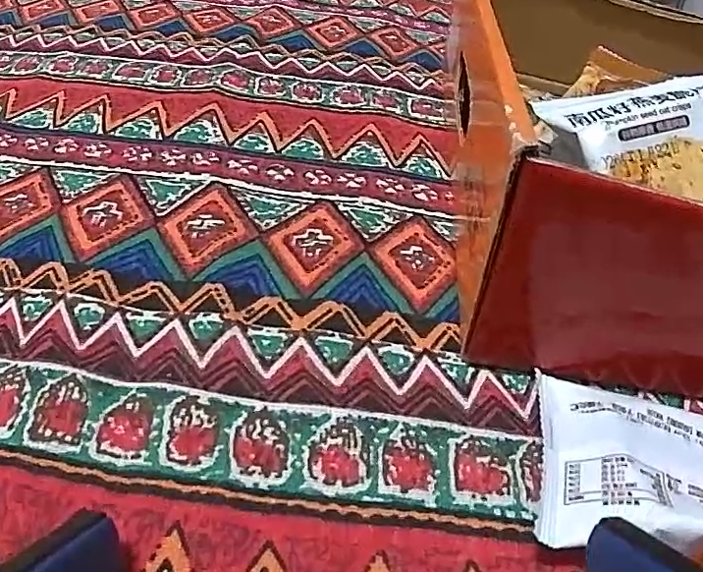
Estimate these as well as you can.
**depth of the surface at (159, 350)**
Estimated at 7.8 in.

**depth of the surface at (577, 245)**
Estimated at 7.0 in.

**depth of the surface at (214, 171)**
Estimated at 10.7 in.

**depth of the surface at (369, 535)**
Estimated at 6.4 in.

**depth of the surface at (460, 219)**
Estimated at 9.9 in.

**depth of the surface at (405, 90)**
Estimated at 14.0 in.

